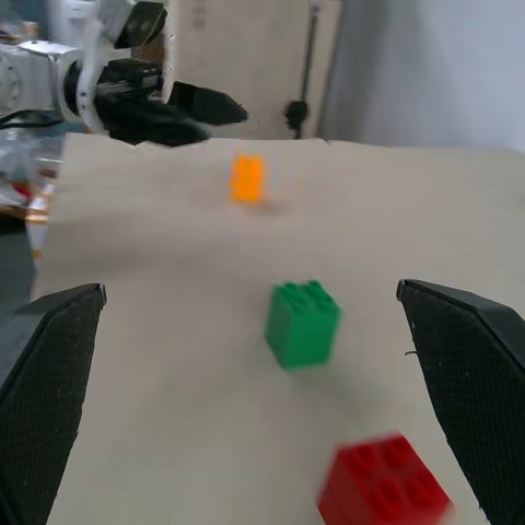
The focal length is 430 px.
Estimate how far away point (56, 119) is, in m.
0.360
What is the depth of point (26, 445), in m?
0.063
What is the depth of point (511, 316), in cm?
7.4
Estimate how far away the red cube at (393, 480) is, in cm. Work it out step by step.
Actual span ≈ 4.1 cm
Endpoints: (325, 480), (435, 480)
Span in the image = 435 − 325 = 110 px
Distance = focal length × actual span ÷ span in the image = 430 × 4.1 ÷ 110 = 16.0 cm
